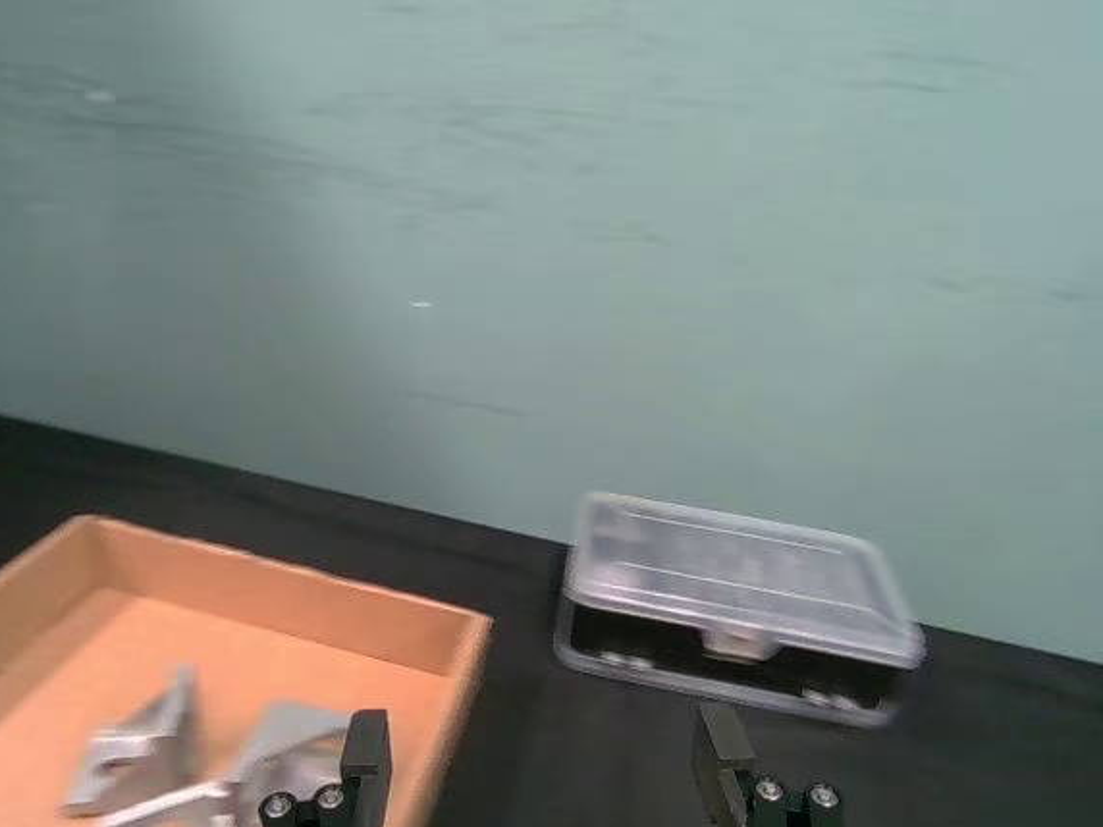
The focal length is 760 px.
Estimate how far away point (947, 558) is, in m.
0.68
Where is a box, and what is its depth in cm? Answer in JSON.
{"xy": [702, 602], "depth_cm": 34.4}
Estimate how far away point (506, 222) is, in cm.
64.2
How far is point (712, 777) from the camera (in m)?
0.14
